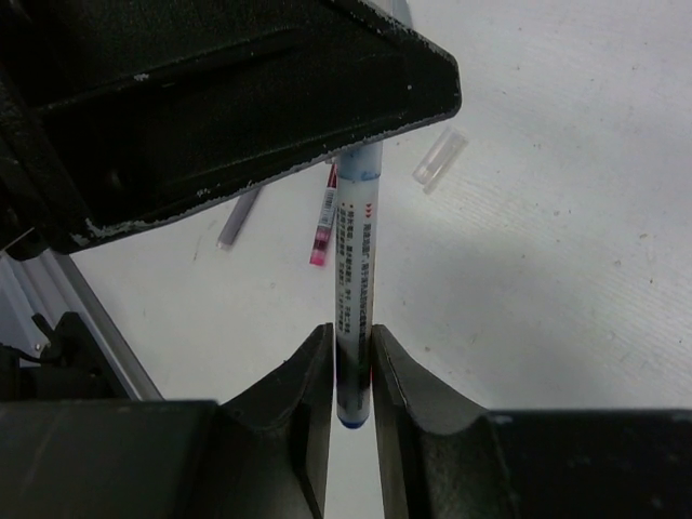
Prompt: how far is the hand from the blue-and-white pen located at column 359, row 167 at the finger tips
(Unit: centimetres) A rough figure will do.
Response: 6

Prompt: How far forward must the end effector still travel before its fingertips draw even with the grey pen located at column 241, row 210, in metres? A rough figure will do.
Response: 0.18

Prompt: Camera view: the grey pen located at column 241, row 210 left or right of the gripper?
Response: left

